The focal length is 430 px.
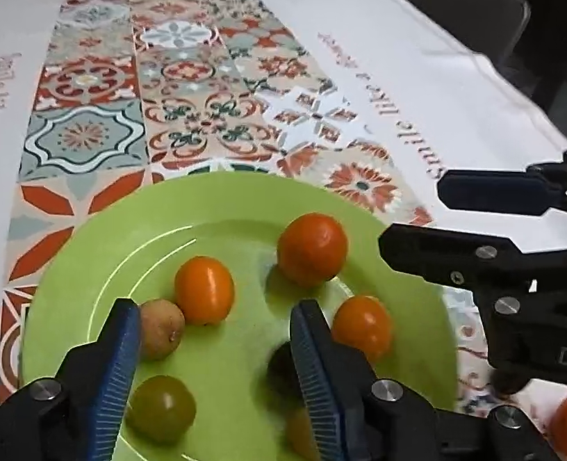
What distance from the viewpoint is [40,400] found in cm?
7.1

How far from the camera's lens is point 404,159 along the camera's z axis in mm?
344

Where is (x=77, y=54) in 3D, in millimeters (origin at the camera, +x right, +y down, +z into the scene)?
(-214, -186, 386)

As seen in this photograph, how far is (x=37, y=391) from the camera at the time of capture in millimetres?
74

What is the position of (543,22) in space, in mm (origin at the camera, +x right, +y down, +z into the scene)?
(1552, -1128, 1917)

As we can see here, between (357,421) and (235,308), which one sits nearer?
(357,421)

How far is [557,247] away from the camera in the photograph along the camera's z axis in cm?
31.0

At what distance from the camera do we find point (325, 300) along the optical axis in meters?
0.234

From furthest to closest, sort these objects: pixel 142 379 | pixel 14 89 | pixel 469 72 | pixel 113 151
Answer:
1. pixel 469 72
2. pixel 14 89
3. pixel 113 151
4. pixel 142 379

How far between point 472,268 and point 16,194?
0.897 feet

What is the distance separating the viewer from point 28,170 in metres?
0.265

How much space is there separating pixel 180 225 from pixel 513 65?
2344mm

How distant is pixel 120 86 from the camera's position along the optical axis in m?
0.352

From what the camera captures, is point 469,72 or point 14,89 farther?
point 469,72

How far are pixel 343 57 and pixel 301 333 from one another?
41.5 cm

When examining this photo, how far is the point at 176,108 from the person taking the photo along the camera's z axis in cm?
33.9

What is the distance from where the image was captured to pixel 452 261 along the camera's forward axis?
130mm

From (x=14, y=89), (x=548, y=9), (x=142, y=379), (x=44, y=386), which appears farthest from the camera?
(x=548, y=9)

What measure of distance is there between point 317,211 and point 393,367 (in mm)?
104

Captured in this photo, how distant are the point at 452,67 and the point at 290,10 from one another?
0.238 meters

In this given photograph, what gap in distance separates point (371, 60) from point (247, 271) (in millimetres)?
343

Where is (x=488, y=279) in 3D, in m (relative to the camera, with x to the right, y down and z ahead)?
(0.061, 0.015, 0.116)

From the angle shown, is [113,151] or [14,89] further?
[14,89]
